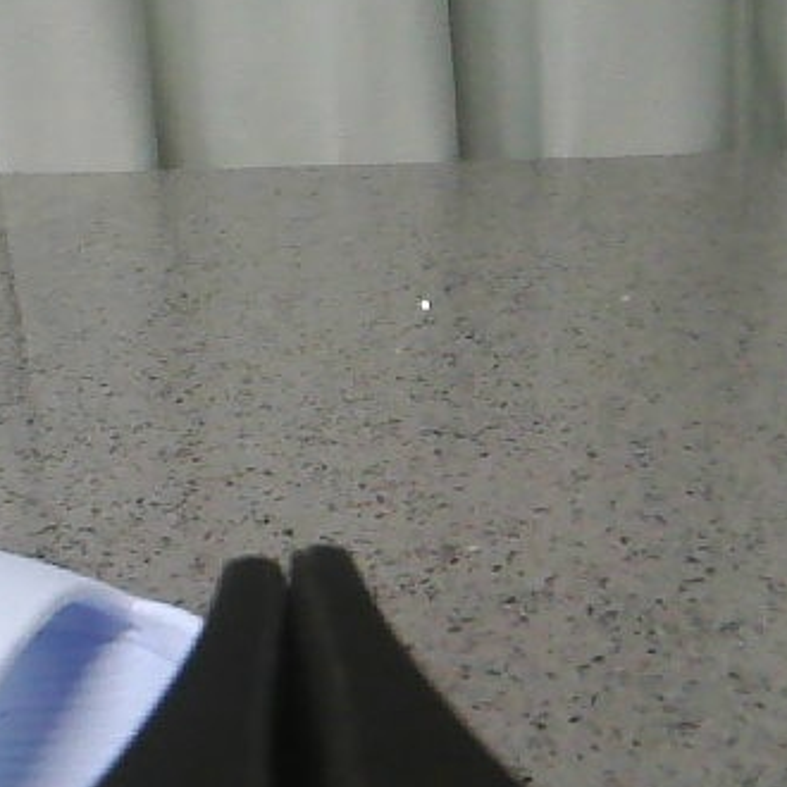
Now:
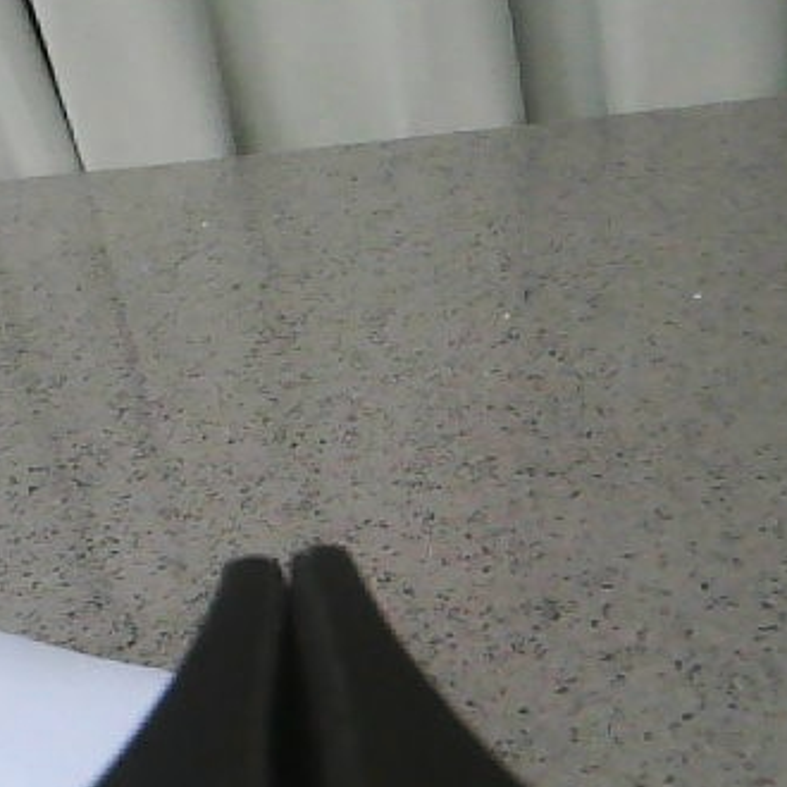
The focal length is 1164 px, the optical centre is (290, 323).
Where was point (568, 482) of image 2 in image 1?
[478, 444]
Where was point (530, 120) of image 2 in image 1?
[463, 158]
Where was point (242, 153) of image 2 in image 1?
[164, 168]
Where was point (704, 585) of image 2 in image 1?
[623, 539]
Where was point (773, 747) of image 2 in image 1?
[698, 691]
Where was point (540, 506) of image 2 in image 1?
[444, 463]
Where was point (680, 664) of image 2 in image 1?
[593, 609]
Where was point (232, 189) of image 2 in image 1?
[149, 196]
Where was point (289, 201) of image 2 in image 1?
[208, 207]
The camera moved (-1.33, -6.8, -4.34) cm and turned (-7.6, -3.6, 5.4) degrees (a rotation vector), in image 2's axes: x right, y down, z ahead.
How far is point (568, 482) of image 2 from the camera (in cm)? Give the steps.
Same point in image 1: (478, 444)
Lens distortion: small
Without the rotation = (478, 444) rotated by (7.6, 3.6, -5.4) degrees = (556, 268)
Parallax in y = 268 − 482 = -214 px
Pixels from centre = 268 − 323 = -55 px
Depth = (focal length × move down − pixels from centre × move ahead) / parallax = (1164 × (-6.8) − (-55) × (-4.34)) / (-214) = (-7915.2 − 238.7) / (-214) = -8153.9 / (-214) = 38.1 cm
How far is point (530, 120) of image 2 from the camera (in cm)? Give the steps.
Same point in image 1: (463, 158)
Lens distortion: small
Without the rotation = (463, 158) rotated by (7.6, 3.6, -5.4) degrees = (520, -26)
Parallax in y = -26 − 120 = -146 px
Pixels from centre = -26 − 323 = -349 px
Depth = (focal length × move down − pixels from centre × move ahead) / parallax = (1164 × (-6.8) − (-349) × (-4.34)) / (-146) = (-7915.2 − 1514.66) / (-146) = -9429.86 / (-146) = 64.6 cm
